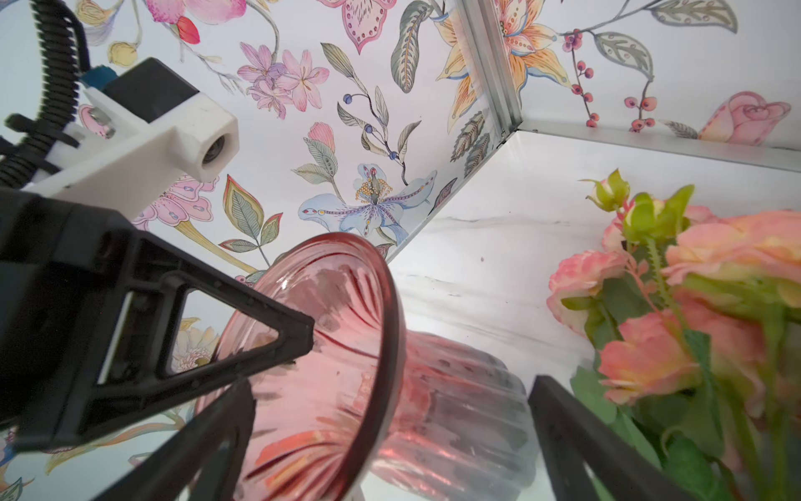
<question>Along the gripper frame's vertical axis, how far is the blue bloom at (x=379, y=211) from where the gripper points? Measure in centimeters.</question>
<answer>8.2 cm down</answer>
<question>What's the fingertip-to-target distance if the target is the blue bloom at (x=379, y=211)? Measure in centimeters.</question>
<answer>around 39.0 cm</answer>
